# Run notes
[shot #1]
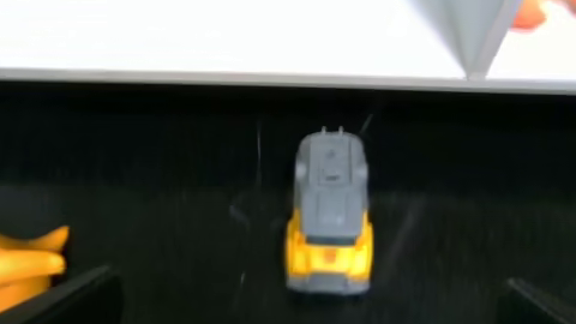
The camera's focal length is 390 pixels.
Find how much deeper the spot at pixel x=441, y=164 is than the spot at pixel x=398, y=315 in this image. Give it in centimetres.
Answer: I'd say 7.9 centimeters.
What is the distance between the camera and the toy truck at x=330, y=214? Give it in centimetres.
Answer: Close to 24.1 centimeters.
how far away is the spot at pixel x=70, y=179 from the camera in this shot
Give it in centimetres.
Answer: Roughly 34.9 centimeters.
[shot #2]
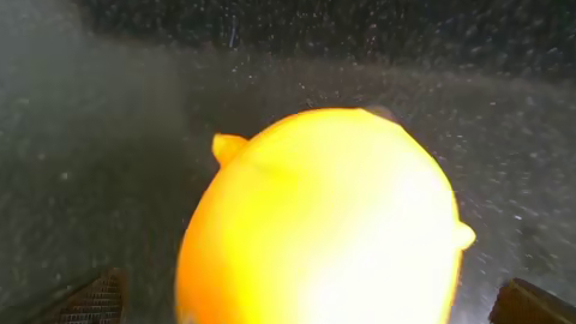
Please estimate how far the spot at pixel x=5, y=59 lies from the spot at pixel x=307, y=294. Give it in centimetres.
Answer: ~24.5 centimeters
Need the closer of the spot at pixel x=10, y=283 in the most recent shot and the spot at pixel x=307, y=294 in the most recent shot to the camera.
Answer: It looks like the spot at pixel x=307, y=294 in the most recent shot is nearer.
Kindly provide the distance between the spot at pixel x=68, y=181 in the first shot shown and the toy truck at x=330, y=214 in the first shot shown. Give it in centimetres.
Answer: The distance is about 24.7 centimeters.
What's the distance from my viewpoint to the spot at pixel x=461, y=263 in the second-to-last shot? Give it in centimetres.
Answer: 29.3 centimeters, roughly.
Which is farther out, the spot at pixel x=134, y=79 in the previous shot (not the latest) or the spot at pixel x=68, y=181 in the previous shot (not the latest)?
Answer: The more distant is the spot at pixel x=68, y=181 in the previous shot (not the latest).
